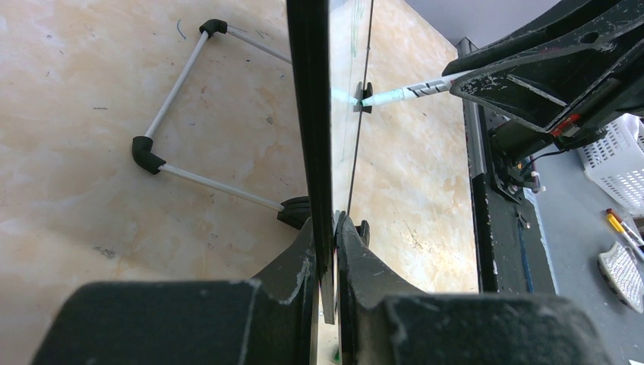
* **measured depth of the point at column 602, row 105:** 21.5 cm
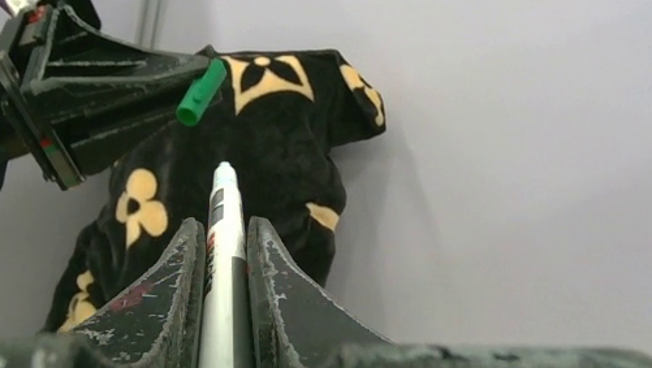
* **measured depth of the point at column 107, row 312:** 8.3 cm
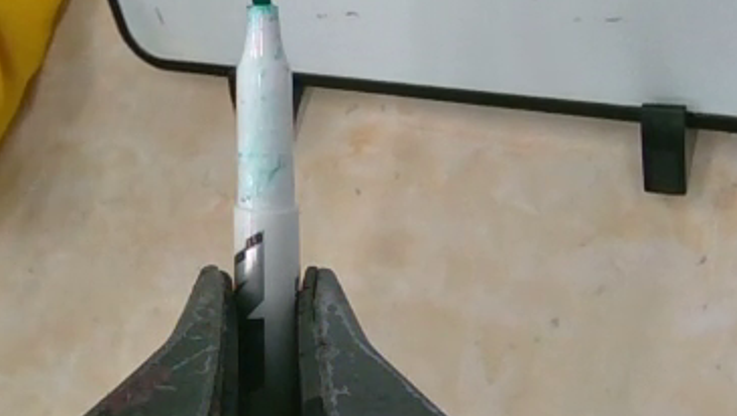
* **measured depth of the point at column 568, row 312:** 30.1 cm
